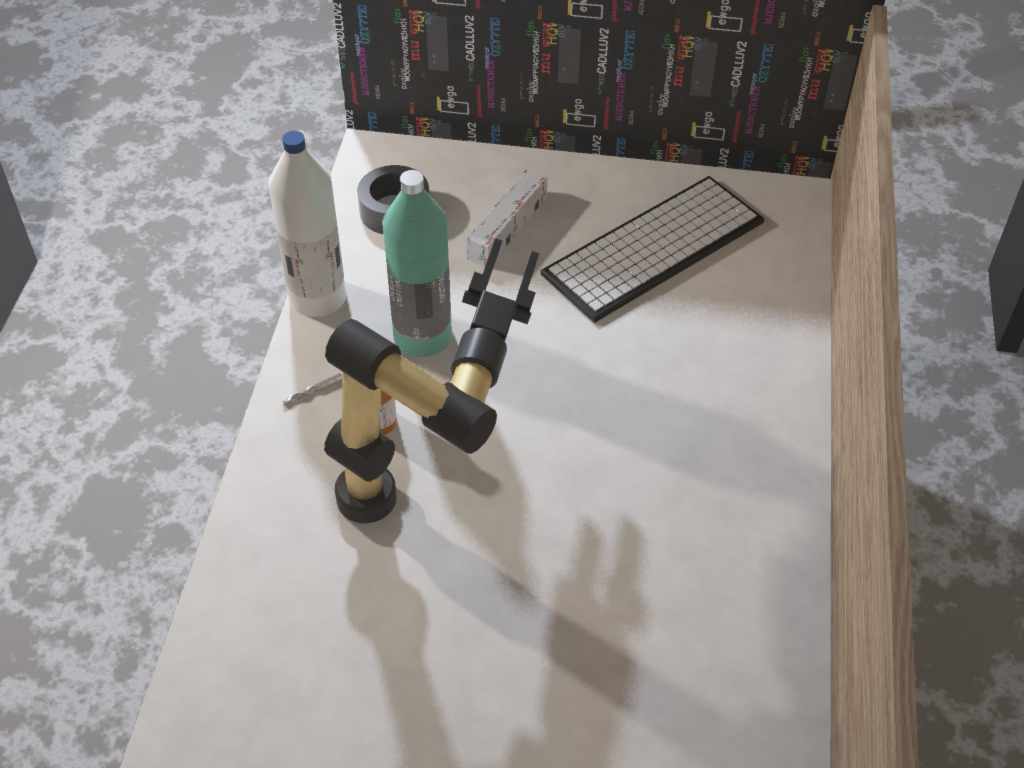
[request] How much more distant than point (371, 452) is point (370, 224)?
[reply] 0.46m
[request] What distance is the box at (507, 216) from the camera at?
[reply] 2.12m
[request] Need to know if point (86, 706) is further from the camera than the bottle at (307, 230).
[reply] yes
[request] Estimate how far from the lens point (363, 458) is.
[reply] 1.70m
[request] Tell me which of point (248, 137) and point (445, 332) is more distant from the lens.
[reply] point (248, 137)
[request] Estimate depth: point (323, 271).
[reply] 1.98m
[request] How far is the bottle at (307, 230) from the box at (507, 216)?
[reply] 0.36m
